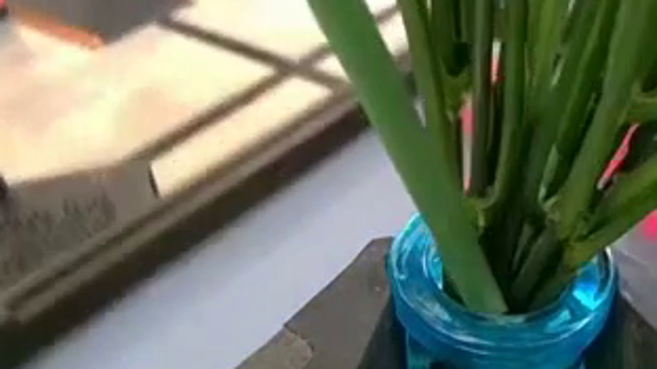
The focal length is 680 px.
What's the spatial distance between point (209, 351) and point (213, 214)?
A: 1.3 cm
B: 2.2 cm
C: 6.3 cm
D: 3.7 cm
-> C
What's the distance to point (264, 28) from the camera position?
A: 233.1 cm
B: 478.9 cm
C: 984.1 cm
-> A
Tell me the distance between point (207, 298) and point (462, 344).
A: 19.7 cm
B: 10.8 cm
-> A
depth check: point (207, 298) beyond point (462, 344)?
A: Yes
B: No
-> A
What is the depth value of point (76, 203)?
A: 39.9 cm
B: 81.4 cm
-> B
